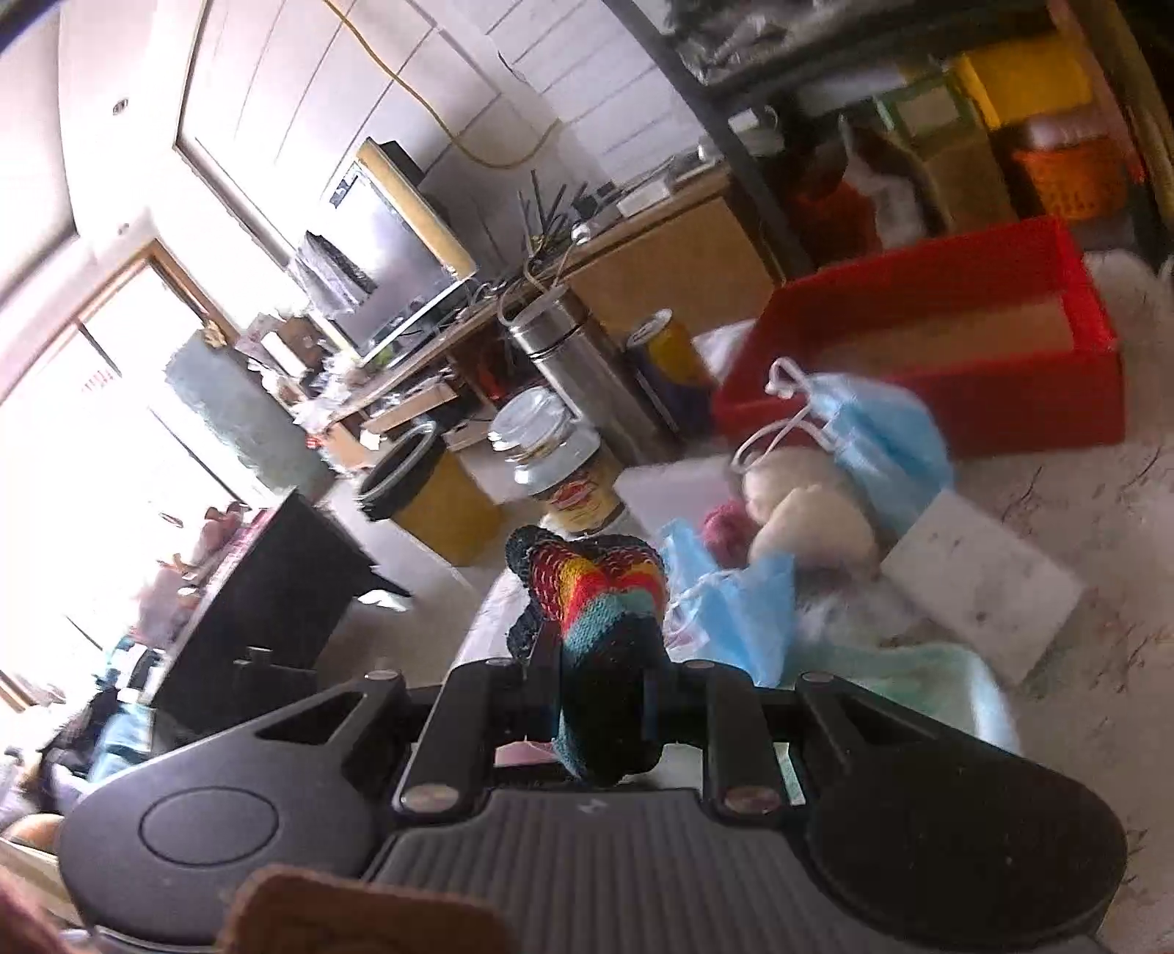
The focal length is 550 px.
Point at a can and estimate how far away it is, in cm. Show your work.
Pixel: (670, 369)
Edge pixels: (644, 321), (705, 435)
Apparent span = √((705 − 644)² + (435 − 321)²) = 129 px
Actual span ≈ 11.3 cm
Distance from the camera = focal length × actual span / apparent span = 550 × 11.3 / 129 = 48.2 cm
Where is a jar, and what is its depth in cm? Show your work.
Pixel: (560, 459)
Edge pixels: (510, 401), (610, 522)
Apparent span = √((610 − 510)² + (522 − 401)²) = 157 px
Actual span ≈ 13.1 cm
Distance from the camera = focal length × actual span / apparent span = 550 × 13.1 / 157 = 45.9 cm
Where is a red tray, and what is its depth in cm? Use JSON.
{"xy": [1045, 398], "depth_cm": 21.7}
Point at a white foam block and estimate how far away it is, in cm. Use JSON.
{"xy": [980, 581], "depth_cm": 20.8}
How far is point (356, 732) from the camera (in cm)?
6.7
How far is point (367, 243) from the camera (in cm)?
140.9
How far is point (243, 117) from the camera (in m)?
1.323
